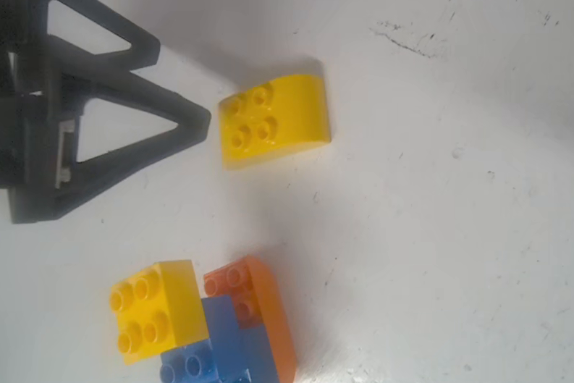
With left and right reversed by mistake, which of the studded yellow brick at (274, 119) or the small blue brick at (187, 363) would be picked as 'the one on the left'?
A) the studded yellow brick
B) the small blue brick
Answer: A
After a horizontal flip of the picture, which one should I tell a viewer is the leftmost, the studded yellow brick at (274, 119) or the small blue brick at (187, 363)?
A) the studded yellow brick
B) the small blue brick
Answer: A
